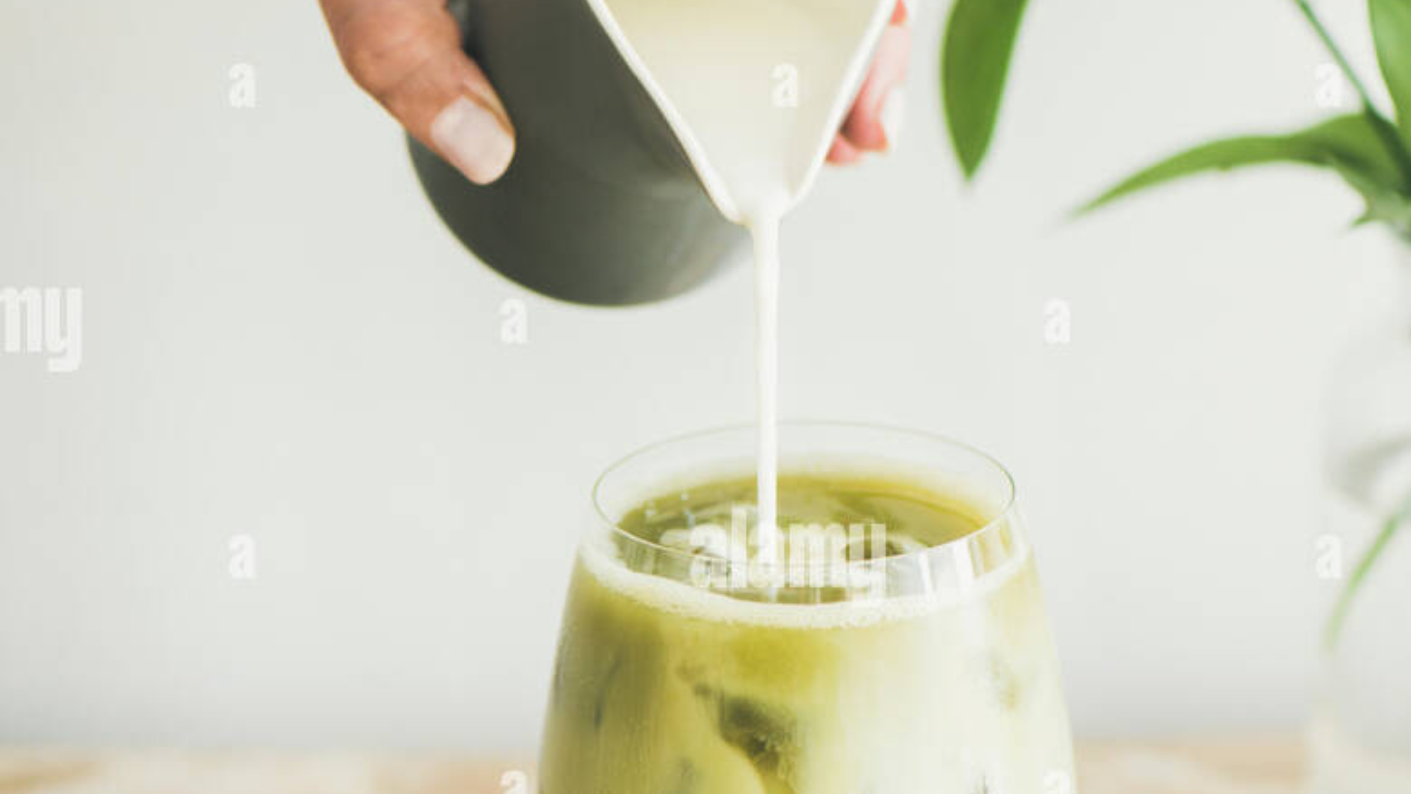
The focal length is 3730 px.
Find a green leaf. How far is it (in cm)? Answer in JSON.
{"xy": [1295, 145], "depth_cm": 79.2}
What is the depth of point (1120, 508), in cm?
95.2
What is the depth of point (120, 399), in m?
0.923
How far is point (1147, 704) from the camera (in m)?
0.978
